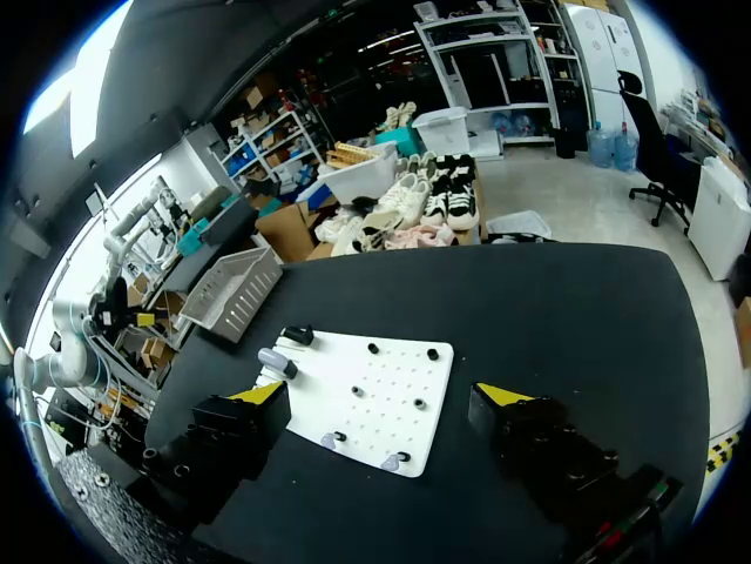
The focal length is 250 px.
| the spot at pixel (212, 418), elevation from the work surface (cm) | 22 |
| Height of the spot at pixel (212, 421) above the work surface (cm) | 22 |
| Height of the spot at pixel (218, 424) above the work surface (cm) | 22 |
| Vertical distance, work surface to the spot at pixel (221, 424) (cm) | 22 |
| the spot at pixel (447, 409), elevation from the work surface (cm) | 0 |
